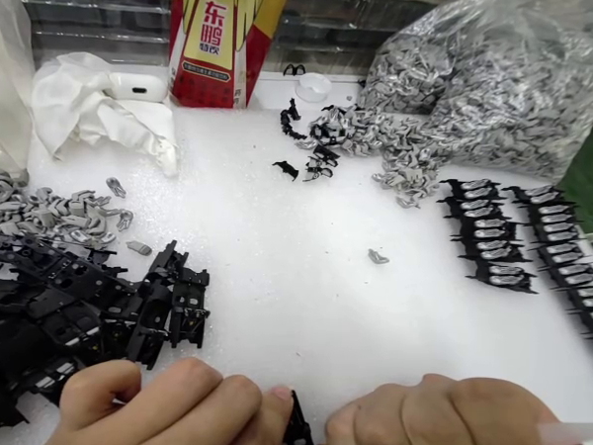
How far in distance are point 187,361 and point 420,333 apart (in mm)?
168

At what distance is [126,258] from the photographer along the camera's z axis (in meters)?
0.168

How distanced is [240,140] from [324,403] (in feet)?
0.797

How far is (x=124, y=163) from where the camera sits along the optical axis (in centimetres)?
20.7

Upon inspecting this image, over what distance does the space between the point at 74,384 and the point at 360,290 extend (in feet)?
0.591

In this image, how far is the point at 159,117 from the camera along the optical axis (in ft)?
0.743

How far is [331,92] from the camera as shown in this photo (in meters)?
0.357

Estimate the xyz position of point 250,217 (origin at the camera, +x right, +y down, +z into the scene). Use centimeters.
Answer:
(-3.2, -0.3, 22.1)

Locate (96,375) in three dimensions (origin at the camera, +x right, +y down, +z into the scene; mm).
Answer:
(-73, 74, 92)

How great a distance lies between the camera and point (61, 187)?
178 mm

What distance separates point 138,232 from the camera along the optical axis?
0.182 meters

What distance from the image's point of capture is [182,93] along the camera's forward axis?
0.260 metres

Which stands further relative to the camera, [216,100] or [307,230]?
[216,100]

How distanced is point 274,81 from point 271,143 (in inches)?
4.66

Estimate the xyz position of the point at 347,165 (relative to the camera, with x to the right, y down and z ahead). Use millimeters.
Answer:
(36, -55, 278)

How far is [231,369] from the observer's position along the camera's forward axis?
15.7 cm

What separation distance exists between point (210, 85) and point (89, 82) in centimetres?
8.8

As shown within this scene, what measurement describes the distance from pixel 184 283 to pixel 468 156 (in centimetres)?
26.5

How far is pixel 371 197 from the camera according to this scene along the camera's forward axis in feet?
0.886
